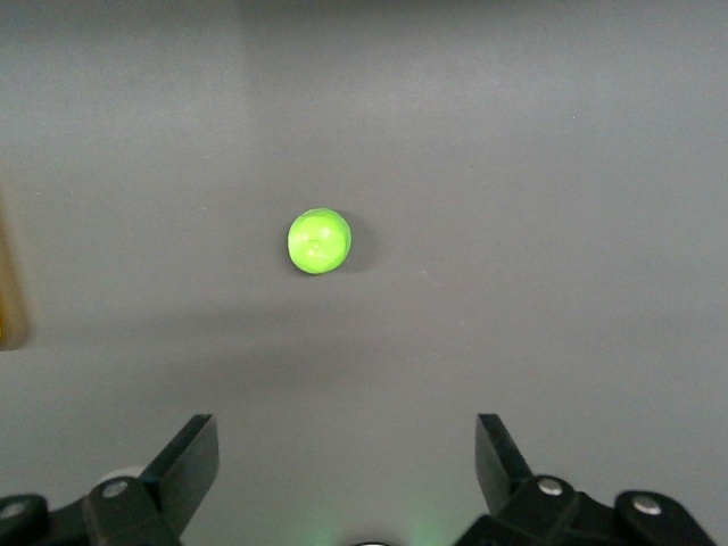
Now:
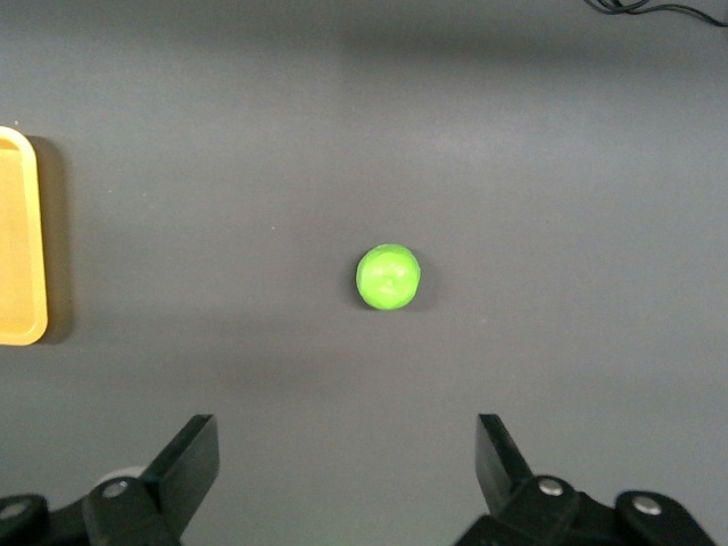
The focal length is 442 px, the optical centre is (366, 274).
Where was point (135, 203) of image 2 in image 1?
[65, 201]
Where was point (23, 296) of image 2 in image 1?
out of view
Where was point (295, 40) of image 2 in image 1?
[191, 15]
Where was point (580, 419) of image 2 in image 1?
[532, 355]
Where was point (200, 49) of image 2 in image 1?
[99, 37]
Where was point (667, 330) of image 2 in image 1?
[605, 258]
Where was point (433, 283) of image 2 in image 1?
[368, 242]
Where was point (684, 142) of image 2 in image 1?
[598, 66]
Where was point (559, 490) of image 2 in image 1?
on the gripper
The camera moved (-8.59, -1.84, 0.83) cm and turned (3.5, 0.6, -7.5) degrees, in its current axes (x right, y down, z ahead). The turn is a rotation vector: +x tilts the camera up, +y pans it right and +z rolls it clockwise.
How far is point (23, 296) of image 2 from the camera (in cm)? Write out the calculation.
In image 1: out of view, so can't triangulate
Estimated depth ≈ 56.5 cm
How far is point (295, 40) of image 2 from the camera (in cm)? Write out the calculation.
In image 1: (191, 15)
Lens distortion: small
Corrected for the turn = (191, 15) rotated by (-3.5, -0.6, 7.5) degrees = (224, 29)
Parallax in x = 224 − 295 = -71 px
Pixels from centre = 224 − 366 = -142 px
Depth = (focal length × move right − pixels from centre × move ahead) / parallax = (442 × (-8.59) − (-142) × 0.83) / (-71) = (-3796.78 − (-117.86)) / (-71) = -3678.92 / (-71) = 51.8 cm
